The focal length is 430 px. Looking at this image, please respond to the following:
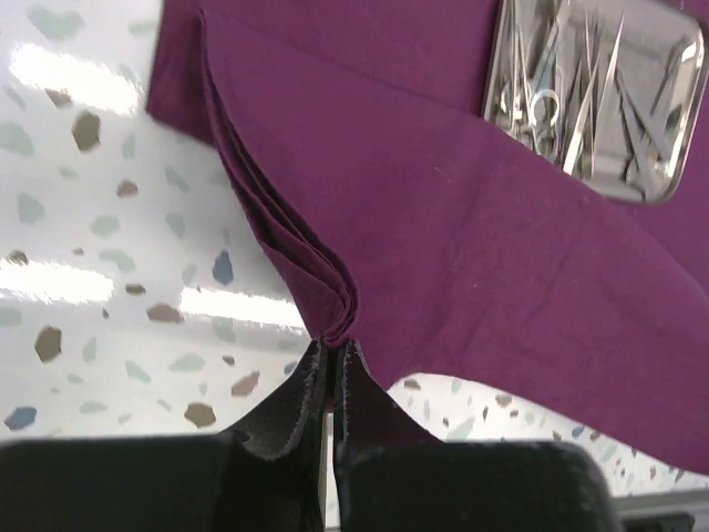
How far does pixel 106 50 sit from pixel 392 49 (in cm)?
16.8

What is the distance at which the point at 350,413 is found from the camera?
3.26 inches

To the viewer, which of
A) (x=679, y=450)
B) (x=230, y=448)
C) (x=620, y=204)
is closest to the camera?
(x=230, y=448)

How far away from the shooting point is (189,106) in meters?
0.241

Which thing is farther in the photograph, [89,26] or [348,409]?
[89,26]

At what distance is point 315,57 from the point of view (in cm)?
26.2

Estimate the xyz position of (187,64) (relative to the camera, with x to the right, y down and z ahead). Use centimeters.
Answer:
(-9.6, -11.3, 23.7)

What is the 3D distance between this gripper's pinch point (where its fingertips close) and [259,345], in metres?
0.156

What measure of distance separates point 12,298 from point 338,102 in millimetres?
214

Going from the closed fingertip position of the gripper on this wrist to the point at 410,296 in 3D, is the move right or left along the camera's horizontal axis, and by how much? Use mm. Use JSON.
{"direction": "right", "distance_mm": 43}

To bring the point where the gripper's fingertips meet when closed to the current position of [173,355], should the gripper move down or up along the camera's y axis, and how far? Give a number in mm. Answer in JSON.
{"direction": "down", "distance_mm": 29}

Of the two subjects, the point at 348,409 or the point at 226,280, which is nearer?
the point at 348,409

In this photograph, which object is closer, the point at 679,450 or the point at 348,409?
the point at 348,409

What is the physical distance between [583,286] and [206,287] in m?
0.306

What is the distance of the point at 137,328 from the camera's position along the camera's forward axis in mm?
257

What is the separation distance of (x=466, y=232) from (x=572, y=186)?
3.90 inches

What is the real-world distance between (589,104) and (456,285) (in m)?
0.188

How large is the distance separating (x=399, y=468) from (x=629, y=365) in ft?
1.504

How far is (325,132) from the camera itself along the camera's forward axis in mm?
271

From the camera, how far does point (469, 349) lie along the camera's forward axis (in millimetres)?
354

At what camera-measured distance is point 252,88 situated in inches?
9.79

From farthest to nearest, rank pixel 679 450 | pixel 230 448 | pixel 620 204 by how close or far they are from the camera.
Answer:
pixel 679 450 > pixel 620 204 > pixel 230 448

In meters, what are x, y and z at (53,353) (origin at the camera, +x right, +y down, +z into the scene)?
(-0.174, 0.047, 0.241)

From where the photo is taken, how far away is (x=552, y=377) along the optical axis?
387 mm

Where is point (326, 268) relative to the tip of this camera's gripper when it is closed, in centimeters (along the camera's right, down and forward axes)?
(-0.7, -2.5, 4.1)

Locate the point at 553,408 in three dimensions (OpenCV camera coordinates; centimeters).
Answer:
(17.8, 12.9, 39.9)

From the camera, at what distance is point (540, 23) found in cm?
32.1
